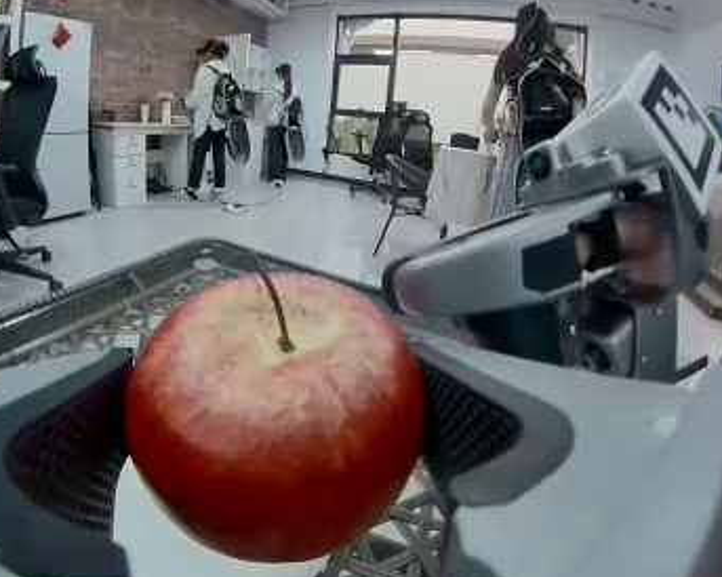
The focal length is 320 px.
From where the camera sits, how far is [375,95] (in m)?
4.310

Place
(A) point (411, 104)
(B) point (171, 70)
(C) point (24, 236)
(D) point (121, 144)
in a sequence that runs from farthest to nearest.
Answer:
(A) point (411, 104)
(B) point (171, 70)
(D) point (121, 144)
(C) point (24, 236)

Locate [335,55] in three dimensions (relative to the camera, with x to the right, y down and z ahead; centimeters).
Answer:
(-22.1, -351.9, 406.0)

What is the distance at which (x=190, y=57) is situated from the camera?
272.1cm

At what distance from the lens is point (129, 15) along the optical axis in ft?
5.810

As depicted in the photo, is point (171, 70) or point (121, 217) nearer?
point (121, 217)

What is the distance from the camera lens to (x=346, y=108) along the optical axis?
14.690ft

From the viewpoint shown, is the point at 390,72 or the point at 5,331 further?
the point at 390,72

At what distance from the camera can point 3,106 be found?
0.738 m

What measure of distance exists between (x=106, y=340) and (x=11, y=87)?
1.772m

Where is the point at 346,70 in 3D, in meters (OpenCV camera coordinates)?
(-0.076, -3.305, 4.192)

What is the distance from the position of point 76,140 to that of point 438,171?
2573 millimetres

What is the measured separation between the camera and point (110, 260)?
1.448 meters

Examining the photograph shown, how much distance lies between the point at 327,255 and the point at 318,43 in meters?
3.878

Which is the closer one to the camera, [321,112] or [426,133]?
[426,133]

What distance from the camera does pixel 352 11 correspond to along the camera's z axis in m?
3.655

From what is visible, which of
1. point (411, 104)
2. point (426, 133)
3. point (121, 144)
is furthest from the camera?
point (411, 104)

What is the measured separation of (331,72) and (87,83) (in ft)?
12.080

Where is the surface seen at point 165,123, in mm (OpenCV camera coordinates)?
(-2069, -1716, 2654)

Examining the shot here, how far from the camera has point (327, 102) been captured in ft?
14.283

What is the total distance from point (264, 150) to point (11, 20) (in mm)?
3470

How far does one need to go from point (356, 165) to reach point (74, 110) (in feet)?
12.651

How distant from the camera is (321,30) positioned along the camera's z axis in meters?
3.817
